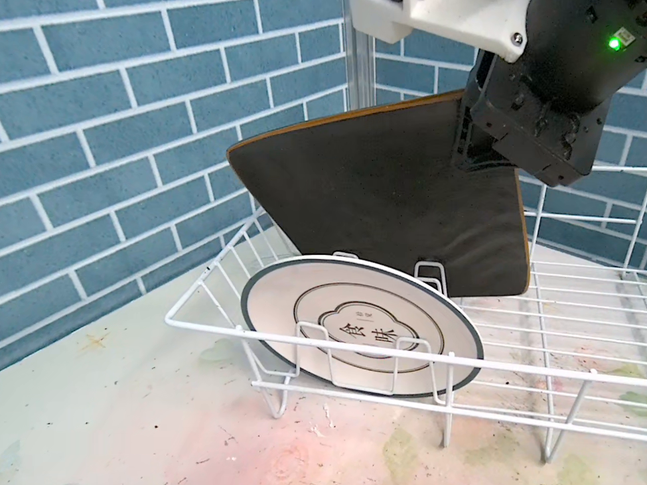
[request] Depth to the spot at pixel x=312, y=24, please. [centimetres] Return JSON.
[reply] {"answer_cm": 70.1}
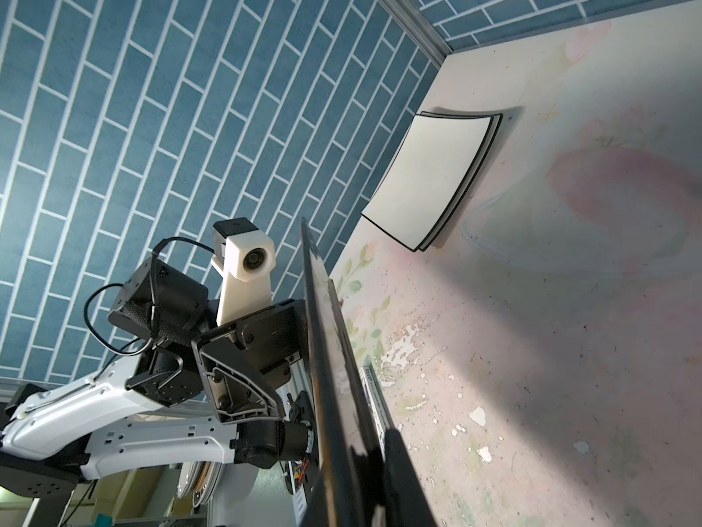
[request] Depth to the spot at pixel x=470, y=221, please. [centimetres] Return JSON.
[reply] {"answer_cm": 43.6}
